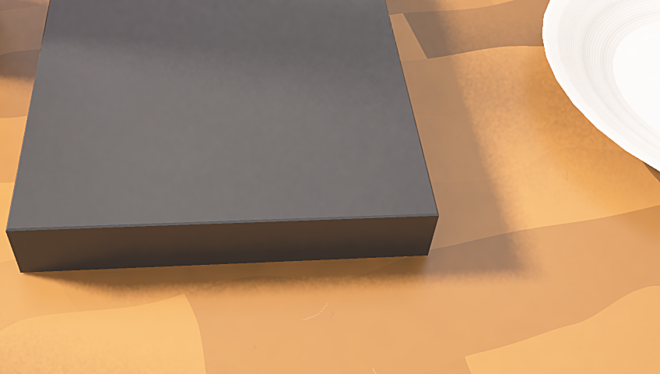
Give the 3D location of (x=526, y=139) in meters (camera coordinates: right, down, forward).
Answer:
(0.113, -0.028, 0.468)

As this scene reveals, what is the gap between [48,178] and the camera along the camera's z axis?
0.378 meters

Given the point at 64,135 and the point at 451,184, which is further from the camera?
the point at 451,184

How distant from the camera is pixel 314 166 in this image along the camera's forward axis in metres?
0.396

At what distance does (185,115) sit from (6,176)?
0.325 ft

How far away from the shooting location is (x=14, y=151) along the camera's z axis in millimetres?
431

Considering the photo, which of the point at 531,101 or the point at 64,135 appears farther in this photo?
the point at 531,101

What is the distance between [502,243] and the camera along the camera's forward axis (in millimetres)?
416

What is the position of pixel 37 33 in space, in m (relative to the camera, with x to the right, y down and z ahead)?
(-0.178, -0.093, 0.495)

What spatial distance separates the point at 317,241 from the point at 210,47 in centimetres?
13.3

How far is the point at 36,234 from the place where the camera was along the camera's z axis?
0.362 meters

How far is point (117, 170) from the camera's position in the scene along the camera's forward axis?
0.385 m

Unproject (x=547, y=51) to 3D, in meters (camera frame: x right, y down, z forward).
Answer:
(0.130, -0.080, 0.485)

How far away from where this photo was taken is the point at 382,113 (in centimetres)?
42.4

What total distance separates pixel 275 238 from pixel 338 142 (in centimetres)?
6.1

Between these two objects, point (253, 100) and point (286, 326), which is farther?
point (253, 100)

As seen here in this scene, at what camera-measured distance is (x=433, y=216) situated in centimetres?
38.3

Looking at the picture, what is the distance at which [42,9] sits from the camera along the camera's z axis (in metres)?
0.511

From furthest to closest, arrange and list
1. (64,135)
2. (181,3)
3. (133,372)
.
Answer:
1. (181,3)
2. (64,135)
3. (133,372)

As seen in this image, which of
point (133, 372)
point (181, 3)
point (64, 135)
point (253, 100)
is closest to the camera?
point (133, 372)

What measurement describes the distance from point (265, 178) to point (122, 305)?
0.289 ft

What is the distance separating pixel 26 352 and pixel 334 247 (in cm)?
14.6

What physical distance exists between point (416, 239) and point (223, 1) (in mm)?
188
